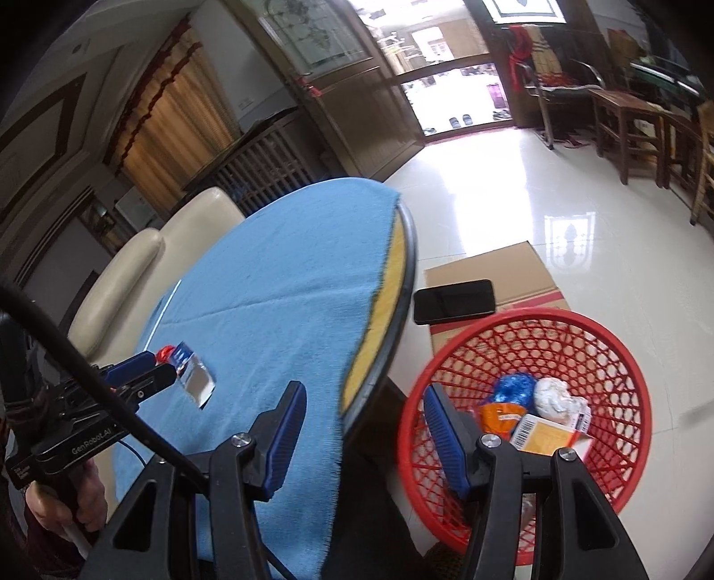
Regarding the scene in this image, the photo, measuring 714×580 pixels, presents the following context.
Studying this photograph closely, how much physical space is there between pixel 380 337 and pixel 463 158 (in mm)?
2037

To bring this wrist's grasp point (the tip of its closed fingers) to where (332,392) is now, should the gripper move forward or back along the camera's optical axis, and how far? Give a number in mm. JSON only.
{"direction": "forward", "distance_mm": 109}

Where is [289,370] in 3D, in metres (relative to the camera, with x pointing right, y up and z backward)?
(-0.077, -0.059, -0.280)

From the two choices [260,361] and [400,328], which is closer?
[400,328]

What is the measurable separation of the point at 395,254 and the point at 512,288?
0.793ft

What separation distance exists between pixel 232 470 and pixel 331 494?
0.165m

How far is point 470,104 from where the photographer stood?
207.1 cm

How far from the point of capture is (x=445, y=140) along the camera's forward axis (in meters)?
2.114

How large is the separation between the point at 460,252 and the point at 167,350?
45.39 inches

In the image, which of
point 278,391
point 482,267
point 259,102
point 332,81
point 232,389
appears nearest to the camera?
point 278,391

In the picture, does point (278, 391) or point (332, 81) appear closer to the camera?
point (278, 391)

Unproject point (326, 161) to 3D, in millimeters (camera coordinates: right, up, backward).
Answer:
(-290, 1257, -2000)

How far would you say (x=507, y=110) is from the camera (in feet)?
6.362

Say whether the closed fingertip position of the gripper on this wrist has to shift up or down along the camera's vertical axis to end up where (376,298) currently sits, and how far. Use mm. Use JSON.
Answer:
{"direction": "up", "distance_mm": 53}

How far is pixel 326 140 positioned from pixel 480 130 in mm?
1531

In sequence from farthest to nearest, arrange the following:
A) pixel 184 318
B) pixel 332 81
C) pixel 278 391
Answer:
pixel 332 81, pixel 184 318, pixel 278 391

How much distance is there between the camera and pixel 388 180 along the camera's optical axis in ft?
6.451

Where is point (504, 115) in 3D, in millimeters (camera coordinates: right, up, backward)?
(1405, 1965, -1902)

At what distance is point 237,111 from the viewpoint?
206.8 centimetres

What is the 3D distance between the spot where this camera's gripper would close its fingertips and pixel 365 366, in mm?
110

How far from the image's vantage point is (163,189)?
2978mm

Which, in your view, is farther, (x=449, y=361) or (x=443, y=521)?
(x=449, y=361)

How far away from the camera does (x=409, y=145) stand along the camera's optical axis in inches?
80.87

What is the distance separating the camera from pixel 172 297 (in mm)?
732

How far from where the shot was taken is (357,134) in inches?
66.14

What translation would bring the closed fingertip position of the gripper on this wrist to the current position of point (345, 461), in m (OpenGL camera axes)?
(-0.016, -0.095, -0.091)

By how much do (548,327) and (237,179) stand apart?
8.450 ft
